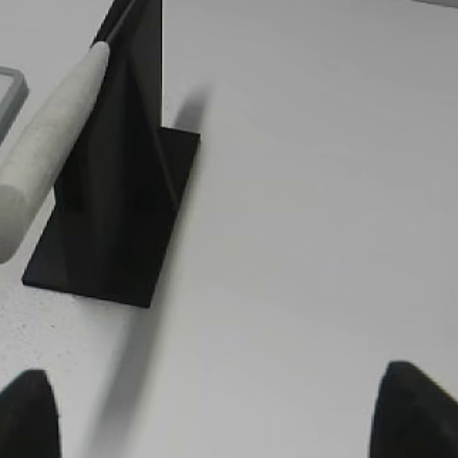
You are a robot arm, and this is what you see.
Relative to the jaws, the side-to-side position of the knife at 40,148 is 3 inches left.
Looking down the gripper's axis, the fingertips are behind the knife at 40,148 by 7 inches.
